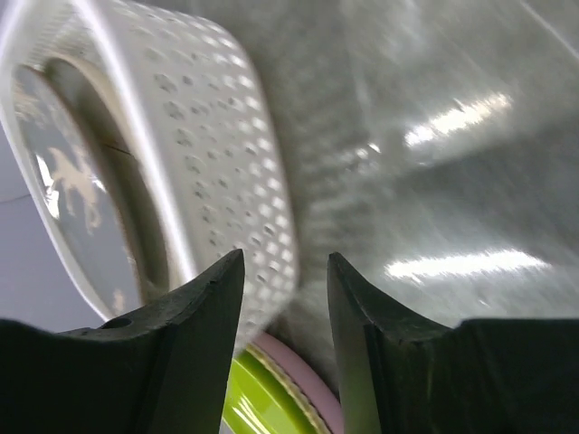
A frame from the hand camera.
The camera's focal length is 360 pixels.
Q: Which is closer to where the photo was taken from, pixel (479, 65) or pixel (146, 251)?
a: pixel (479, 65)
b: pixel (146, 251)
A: a
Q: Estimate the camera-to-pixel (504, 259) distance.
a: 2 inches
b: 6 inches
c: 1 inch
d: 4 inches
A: b
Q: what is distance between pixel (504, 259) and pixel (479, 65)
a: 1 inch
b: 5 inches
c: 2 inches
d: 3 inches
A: d
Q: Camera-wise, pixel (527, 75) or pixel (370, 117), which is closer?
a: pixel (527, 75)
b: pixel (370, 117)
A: a
